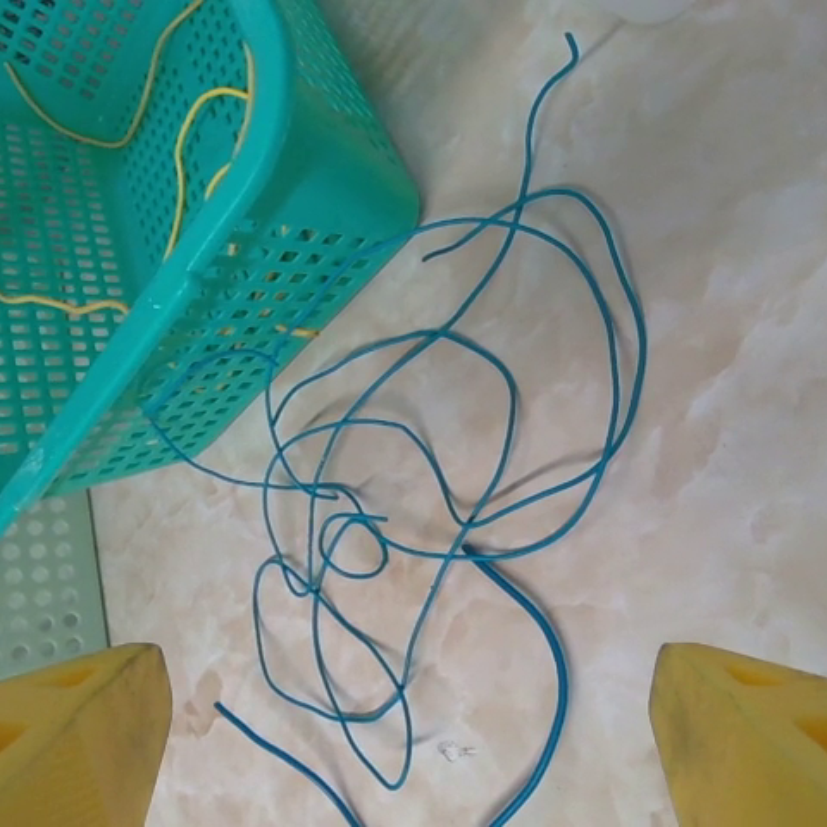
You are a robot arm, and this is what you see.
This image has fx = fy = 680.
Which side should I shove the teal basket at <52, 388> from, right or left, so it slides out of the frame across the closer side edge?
right
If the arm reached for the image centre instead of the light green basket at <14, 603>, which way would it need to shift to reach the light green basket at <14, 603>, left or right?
left
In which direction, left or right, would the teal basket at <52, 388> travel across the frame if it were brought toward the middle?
right
